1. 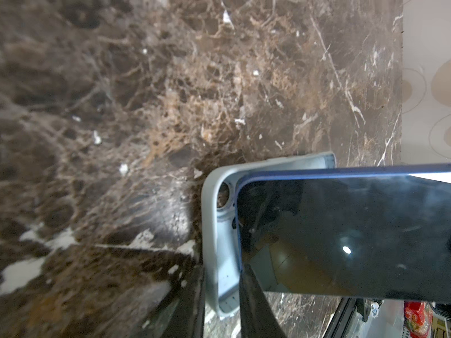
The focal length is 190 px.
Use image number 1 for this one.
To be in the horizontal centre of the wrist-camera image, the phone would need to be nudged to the left.
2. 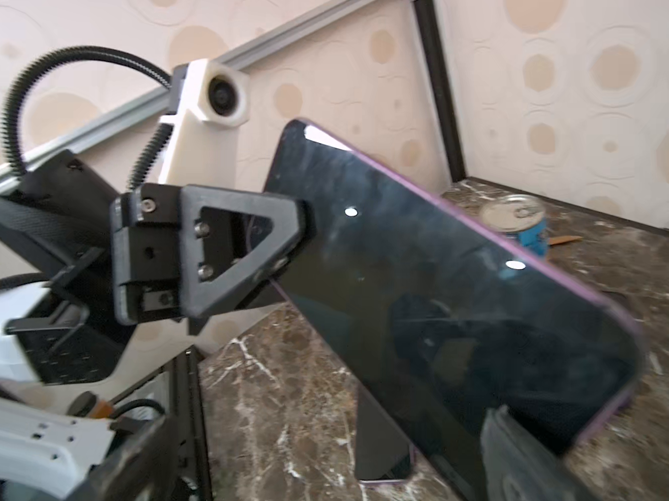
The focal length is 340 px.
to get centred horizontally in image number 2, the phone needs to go left.
